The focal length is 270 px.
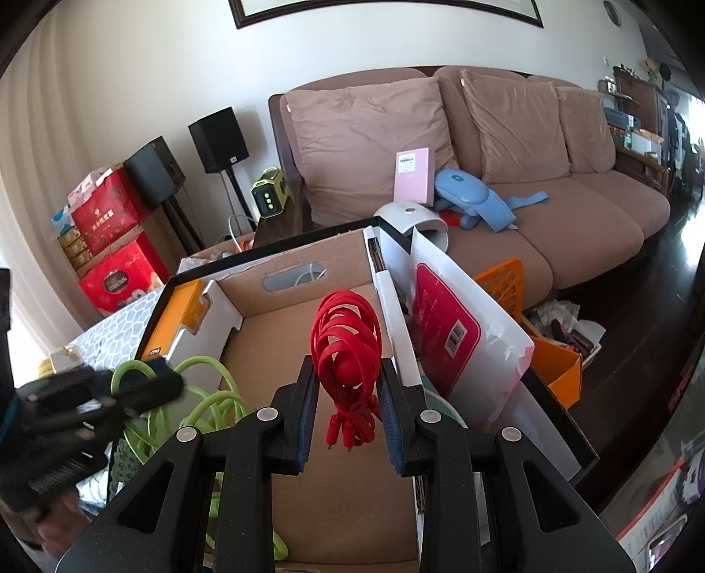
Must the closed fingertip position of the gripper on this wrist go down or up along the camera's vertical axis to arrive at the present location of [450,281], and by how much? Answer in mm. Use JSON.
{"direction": "up", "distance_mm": 45}

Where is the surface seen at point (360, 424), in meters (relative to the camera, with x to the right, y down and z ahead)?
(0.007, 0.063, 0.121)

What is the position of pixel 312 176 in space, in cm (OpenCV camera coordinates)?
(-10.4, -36.6, 79.3)

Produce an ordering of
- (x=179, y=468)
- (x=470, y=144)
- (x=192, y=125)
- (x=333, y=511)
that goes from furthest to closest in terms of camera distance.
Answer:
(x=470, y=144)
(x=192, y=125)
(x=333, y=511)
(x=179, y=468)

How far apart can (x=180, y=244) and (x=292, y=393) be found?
1.151m

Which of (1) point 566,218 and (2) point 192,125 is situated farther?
(2) point 192,125

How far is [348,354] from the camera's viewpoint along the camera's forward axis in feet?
0.320

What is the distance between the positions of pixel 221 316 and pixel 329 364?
20.4 centimetres

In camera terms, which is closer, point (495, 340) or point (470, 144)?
point (495, 340)

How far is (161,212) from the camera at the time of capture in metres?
0.877

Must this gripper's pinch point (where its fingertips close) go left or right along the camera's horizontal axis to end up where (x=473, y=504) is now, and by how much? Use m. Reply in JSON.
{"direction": "right", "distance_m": 0.028}

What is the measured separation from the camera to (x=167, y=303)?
0.871 ft

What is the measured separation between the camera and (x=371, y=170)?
0.770 m

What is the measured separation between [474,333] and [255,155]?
3.744ft

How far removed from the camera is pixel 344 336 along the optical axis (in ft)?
0.306

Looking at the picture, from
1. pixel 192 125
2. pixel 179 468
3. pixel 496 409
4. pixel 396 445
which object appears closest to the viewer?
pixel 179 468

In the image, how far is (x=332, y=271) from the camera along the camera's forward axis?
0.272 m

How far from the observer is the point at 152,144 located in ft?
2.091

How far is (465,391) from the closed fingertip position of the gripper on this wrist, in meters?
0.110

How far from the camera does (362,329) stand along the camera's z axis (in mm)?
98

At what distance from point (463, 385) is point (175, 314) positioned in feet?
0.907

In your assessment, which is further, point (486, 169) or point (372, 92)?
point (486, 169)

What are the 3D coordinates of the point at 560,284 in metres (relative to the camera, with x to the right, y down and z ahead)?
(0.583, -0.022, 0.567)

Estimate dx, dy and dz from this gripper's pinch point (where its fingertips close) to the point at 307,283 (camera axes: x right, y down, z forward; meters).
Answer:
(-0.040, -0.047, 0.148)

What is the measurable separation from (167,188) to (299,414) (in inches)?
38.88

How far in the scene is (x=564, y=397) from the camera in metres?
0.312

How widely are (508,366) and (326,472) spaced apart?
5.07 inches
